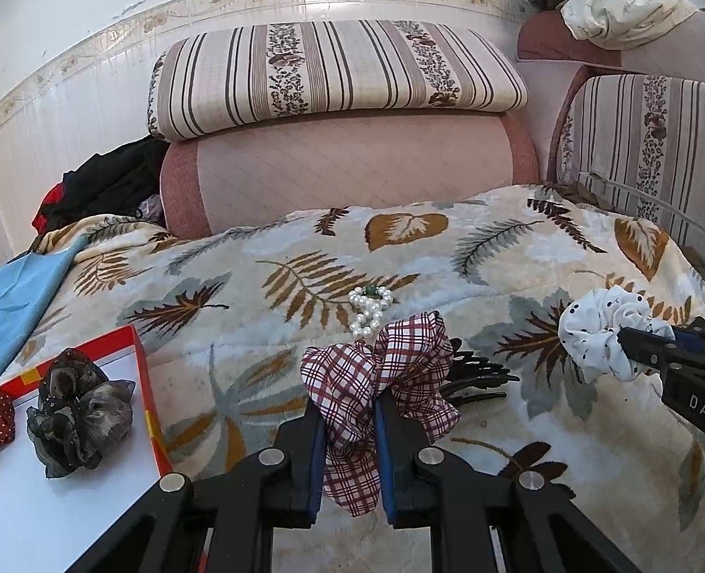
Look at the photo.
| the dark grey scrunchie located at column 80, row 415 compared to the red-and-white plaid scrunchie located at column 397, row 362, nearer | The red-and-white plaid scrunchie |
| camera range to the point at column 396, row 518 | 0.062 m |
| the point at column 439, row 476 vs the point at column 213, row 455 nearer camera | The point at column 439, row 476 |
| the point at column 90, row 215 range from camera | 0.527 m |
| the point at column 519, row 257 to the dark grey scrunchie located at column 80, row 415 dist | 0.465 m |
